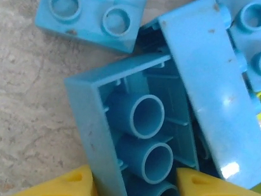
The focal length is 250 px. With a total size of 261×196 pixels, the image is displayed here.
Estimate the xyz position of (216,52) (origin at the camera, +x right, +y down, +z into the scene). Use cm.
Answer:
(2.6, -1.4, 7.4)

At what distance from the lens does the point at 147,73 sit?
86mm

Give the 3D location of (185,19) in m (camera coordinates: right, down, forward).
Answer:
(0.016, -0.023, 0.071)

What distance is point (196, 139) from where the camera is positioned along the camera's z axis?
0.276ft

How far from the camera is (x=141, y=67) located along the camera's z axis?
0.069 metres

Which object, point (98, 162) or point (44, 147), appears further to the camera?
point (44, 147)

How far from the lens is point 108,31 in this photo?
3.01 inches

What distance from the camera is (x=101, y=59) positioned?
98mm

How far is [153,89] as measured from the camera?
86 millimetres

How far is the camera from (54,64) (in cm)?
9.5

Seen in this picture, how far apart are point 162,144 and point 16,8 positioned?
71 millimetres

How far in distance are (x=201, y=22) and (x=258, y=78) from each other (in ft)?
0.091

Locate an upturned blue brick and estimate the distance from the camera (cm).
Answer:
(143, 145), 7.5 cm

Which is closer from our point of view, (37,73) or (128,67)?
(128,67)

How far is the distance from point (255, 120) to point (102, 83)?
0.168 feet

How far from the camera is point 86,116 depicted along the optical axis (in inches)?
2.90

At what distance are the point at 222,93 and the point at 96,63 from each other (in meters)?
0.049
